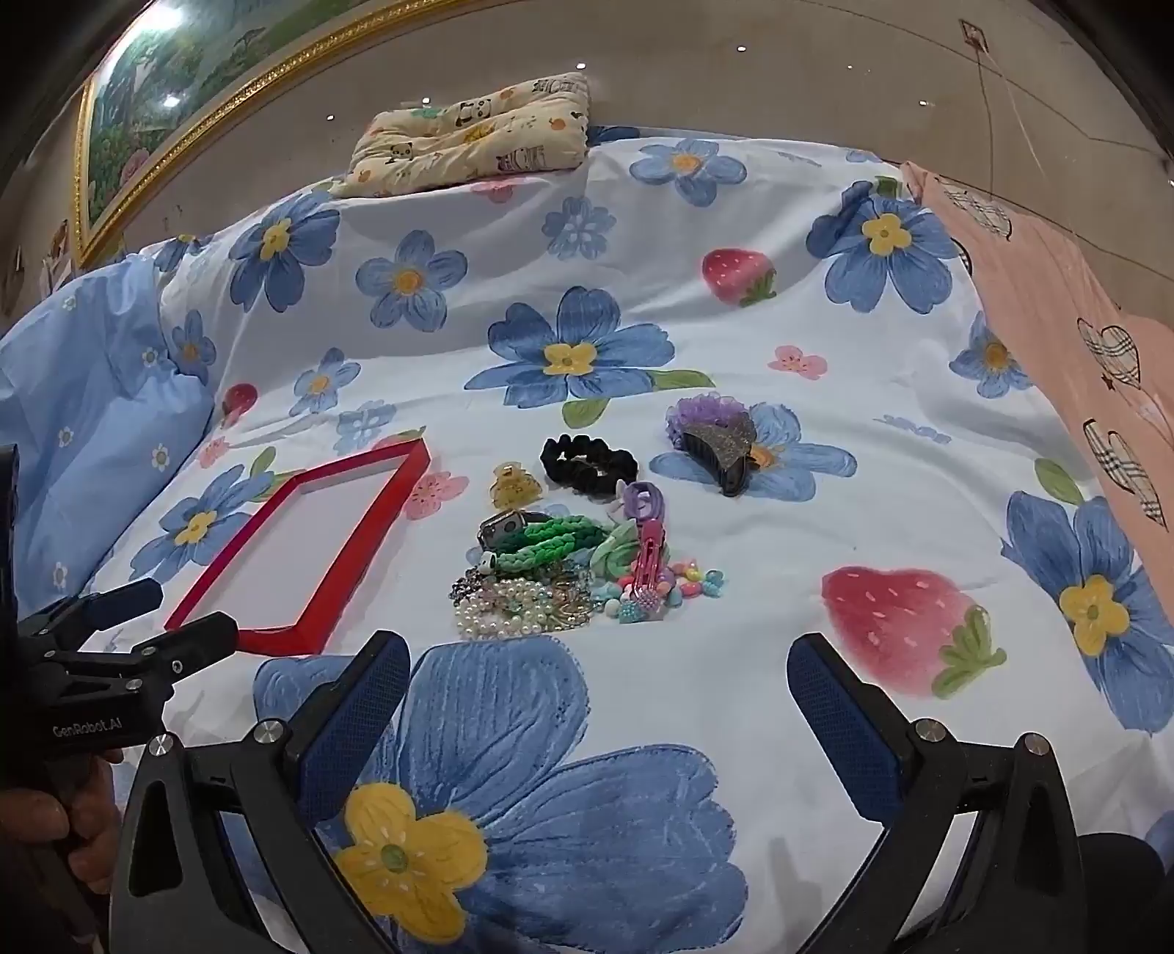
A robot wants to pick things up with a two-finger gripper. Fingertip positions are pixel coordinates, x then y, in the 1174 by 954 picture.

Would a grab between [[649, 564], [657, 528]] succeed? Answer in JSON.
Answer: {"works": false, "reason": "slips"}

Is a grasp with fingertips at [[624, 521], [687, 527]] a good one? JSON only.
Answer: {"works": false, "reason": "slips"}

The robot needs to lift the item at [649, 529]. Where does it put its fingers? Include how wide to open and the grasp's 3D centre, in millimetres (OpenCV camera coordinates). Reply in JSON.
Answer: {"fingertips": [[626, 544], [680, 545]], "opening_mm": 36, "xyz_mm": [37, 27, 293]}

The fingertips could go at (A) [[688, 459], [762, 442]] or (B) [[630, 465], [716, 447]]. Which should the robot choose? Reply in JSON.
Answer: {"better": "A", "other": "finger_hits_object"}

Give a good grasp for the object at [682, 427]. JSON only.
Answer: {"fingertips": [[677, 453], [759, 437]]}

